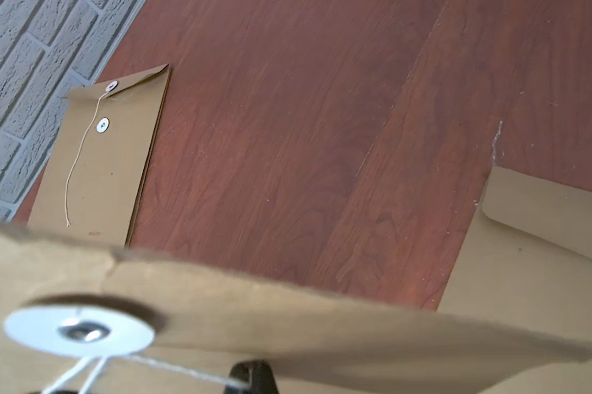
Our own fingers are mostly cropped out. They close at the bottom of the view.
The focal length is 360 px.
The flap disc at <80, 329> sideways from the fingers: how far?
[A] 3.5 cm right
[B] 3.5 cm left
[B] 3.5 cm left
